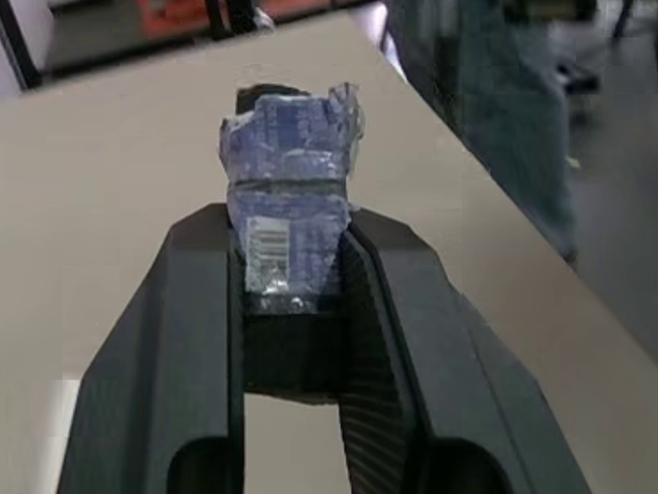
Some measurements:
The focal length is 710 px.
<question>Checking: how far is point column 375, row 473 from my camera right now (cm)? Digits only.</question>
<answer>7.4</answer>
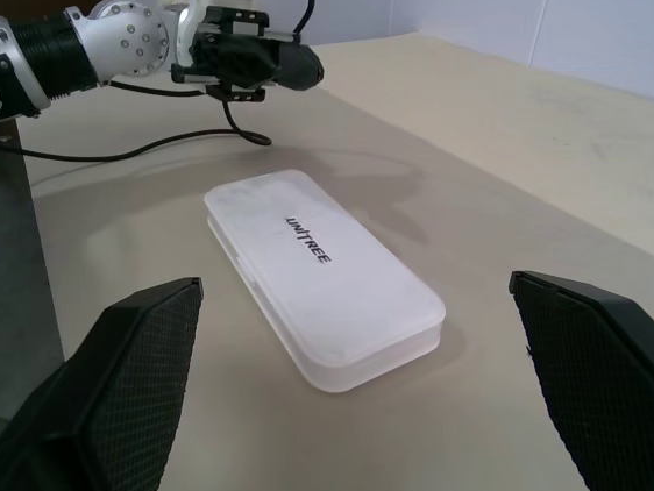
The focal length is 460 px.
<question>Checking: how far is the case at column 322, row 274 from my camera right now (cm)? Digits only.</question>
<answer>29.0</answer>
